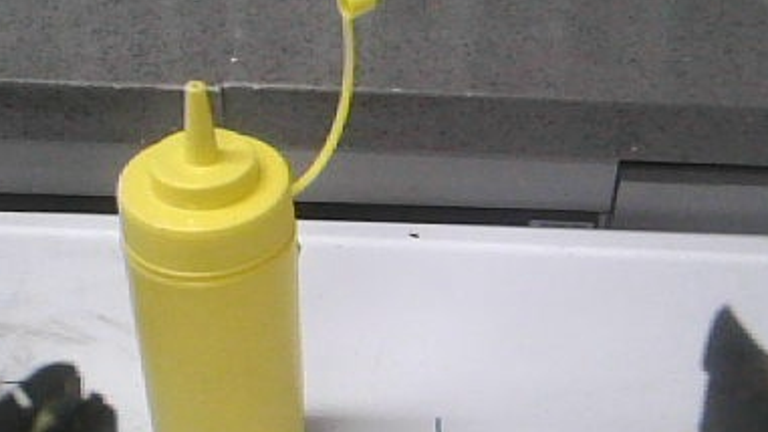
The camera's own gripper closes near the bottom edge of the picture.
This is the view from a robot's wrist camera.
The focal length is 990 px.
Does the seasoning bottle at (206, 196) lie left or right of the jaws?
Left
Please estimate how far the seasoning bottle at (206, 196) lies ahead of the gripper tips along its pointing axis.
20.8 cm
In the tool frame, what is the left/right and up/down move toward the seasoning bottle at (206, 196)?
Left 6.3 cm; down 5.9 cm
